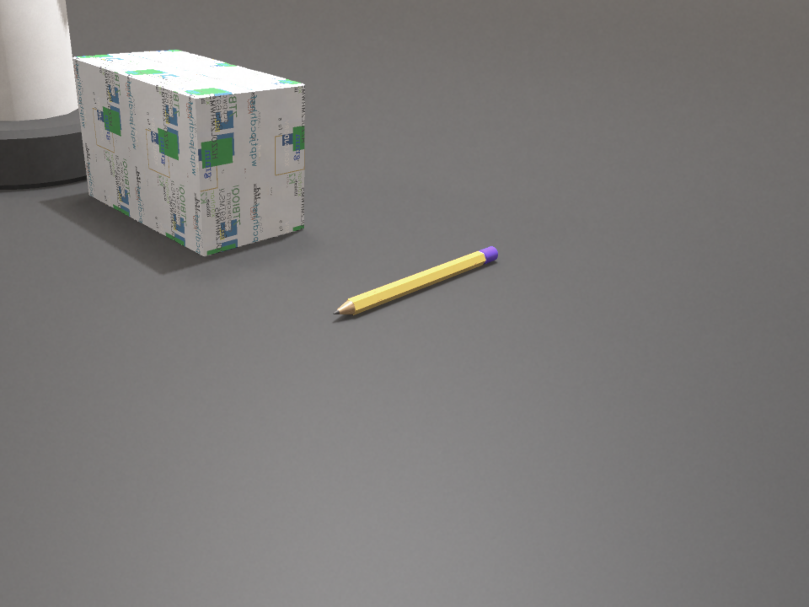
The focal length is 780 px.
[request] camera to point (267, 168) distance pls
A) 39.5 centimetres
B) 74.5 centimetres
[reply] A
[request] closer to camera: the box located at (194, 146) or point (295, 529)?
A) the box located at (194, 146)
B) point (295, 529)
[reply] B
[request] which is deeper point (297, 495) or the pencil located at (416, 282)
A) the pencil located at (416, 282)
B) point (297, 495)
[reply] A
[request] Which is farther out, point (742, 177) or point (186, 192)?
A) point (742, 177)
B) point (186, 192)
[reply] A
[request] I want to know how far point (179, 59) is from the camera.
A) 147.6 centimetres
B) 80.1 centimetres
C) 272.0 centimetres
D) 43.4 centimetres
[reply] D
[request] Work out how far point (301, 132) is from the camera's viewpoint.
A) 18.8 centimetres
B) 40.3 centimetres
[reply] B
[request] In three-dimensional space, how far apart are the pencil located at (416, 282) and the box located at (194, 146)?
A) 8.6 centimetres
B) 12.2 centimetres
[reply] B
